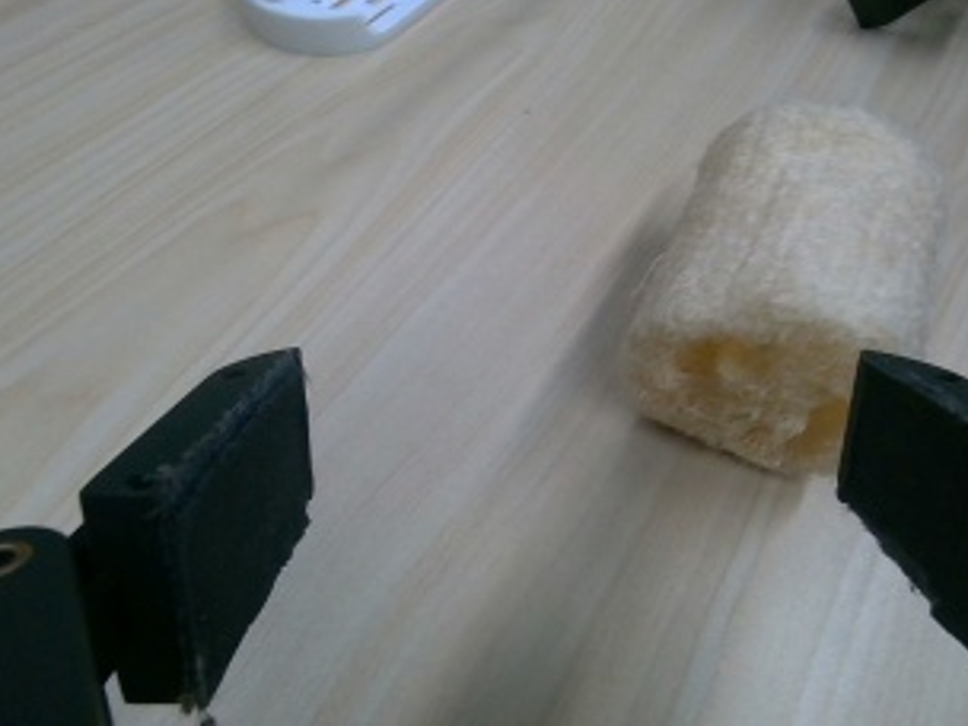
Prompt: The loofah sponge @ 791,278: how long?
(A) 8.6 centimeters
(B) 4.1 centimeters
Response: (A)

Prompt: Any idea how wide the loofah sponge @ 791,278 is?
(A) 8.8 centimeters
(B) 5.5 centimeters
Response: (B)

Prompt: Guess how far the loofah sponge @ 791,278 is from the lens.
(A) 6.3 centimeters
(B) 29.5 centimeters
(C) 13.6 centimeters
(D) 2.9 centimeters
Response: (C)

